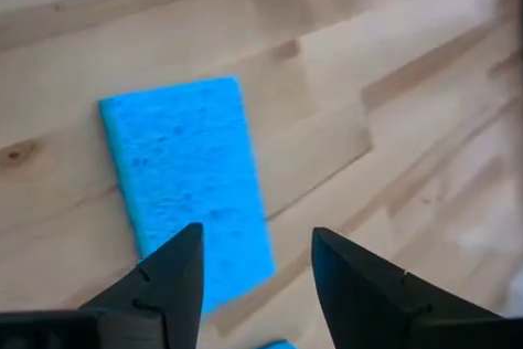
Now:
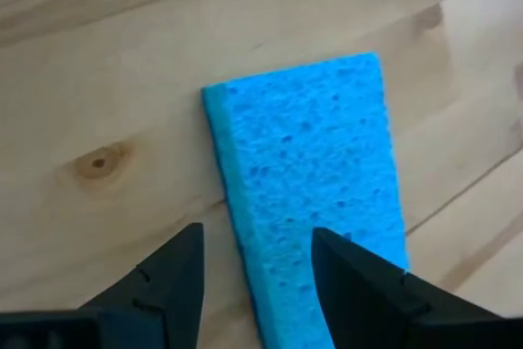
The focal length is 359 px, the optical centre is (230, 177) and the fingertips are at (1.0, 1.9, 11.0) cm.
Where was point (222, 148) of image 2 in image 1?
[114, 146]
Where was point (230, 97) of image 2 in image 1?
[116, 107]
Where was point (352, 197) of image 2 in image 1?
[216, 186]
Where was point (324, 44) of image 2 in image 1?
[200, 69]
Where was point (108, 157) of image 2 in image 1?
[21, 151]
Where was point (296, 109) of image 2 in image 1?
[170, 117]
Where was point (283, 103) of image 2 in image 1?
[159, 112]
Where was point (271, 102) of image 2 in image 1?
[150, 111]
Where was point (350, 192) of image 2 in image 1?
[214, 182]
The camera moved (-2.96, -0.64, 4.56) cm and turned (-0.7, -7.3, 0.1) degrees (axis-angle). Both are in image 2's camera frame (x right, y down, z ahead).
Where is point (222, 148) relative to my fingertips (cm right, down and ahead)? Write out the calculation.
Same point in image 1: (114, 146)
Lens distortion: small
Without the rotation = (114, 146) rotated by (0.7, 7.3, -0.1) degrees = (163, 143)
Disparity in x = 163 - 222 = -59 px
Pixels from centre = 163 - 230 = -67 px
Depth = (focal length * move right - pixels from centre * move ahead) / disparity = (359 * (-2.96) - (-67) * 4.56) / (-59) = (-1062.64 - (-305.52)) / (-59) = -757.12 / (-59) = 12.8 cm
Right of the camera = (x - centre x) * depth / focal length = (222 - 230) * 12.8 / 359 = -0.3 cm
Down from the camera = (y - centre y) * depth / focal length = (148 - 177) * 12.8 / 359 = -1.0 cm
From the fingertips = (right, down, depth) - fingertips = (-0.3, -1.0, 12.8) - (1.0, 1.9, 11.0) = (-1.3, -2.9, 1.8) cm
Between the fingers? no
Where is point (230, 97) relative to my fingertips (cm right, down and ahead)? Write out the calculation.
Same point in image 1: (116, 107)
Lens distortion: small
Without the rotation = (116, 107) rotated by (0.7, 7.3, -0.1) degrees = (164, 105)
Disparity in x = 164 - 230 = -66 px
Pixels from centre = 164 - 230 = -66 px
Depth = (focal length * move right - pixels from centre * move ahead) / disparity = (359 * (-2.96) - (-66) * 4.56) / (-66) = (-1062.64 - (-300.96)) / (-66) = -761.68 / (-66) = 11.5 cm
Right of the camera = (x - centre x) * depth / focal length = (230 - 230) * 11.5 / 359 = 0.0 cm
Down from the camera = (y - centre y) * depth / focal length = (97 - 177) * 11.5 / 359 = -2.6 cm
From the fingertips = (right, down, depth) - fingertips = (0.0, -2.6, 11.5) - (1.0, 1.9, 11.0) = (-1.0, -4.5, 0.5) cm
Between the fingers? no
